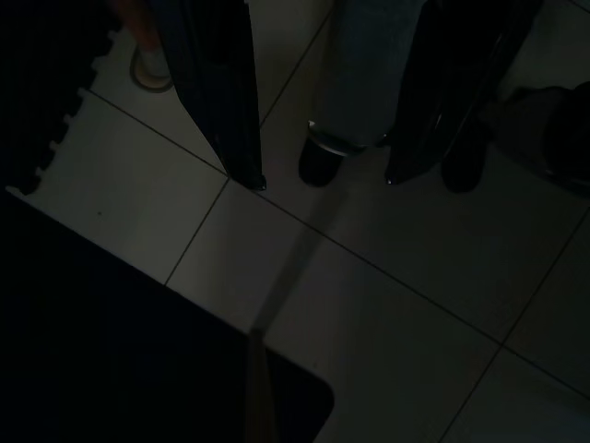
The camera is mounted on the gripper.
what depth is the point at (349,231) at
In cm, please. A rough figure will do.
66 centimeters

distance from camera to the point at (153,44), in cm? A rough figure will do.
56 centimeters

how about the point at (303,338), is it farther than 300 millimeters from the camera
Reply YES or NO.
YES

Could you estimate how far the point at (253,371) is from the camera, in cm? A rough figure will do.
55 centimeters

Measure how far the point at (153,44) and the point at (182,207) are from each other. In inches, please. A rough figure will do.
11 inches

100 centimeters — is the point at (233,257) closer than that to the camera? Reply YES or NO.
YES

